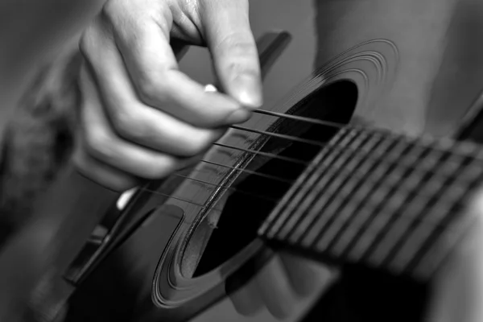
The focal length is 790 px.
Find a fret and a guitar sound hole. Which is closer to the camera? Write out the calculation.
Fret: pixel (366, 196), depth ≈ 27.4 cm
Guitar sound hole: pixel (268, 188), depth ≈ 33.2 cm
Depths: 27.4 < 33.2
Closer: fret
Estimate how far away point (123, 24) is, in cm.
36.4
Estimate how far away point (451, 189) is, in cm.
26.1
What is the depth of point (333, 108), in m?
0.348
